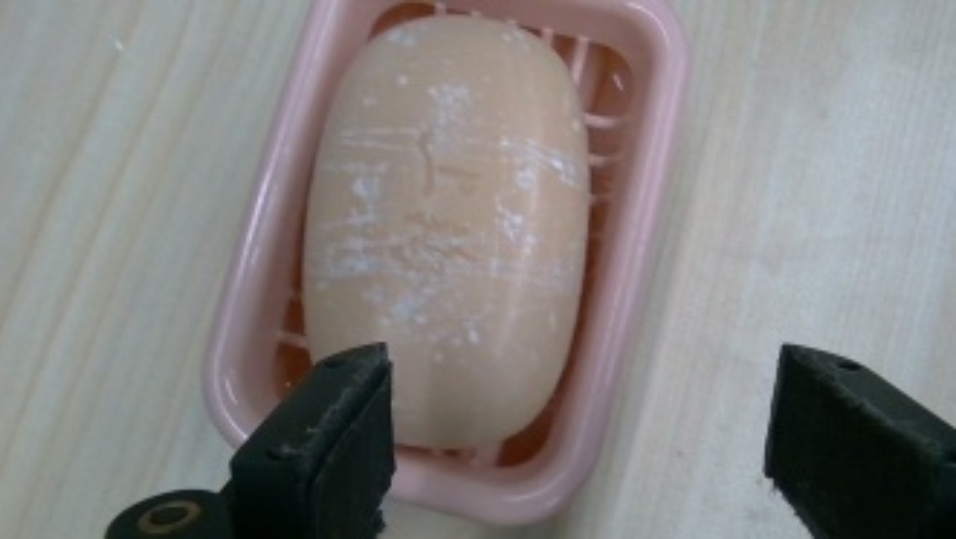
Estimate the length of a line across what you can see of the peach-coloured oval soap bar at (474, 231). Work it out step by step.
Physical span ≈ 5.4 cm
Opposite edges: (308, 231), (583, 231)
Span in the image = 583 - 308 = 275 px
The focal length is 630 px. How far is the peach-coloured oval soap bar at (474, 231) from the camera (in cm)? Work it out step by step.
Depth = focal length × physical span / span in the image = 630 × 5.4 / 275 = 12.4 cm
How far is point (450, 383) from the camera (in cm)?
11.9
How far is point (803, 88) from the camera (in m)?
0.17
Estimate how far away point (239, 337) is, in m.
0.13
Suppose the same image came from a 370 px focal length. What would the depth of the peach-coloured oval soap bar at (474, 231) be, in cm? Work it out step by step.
Depth = focal length × physical span / span in the image = 370 × 5.4 / 275 = 7.3 cm
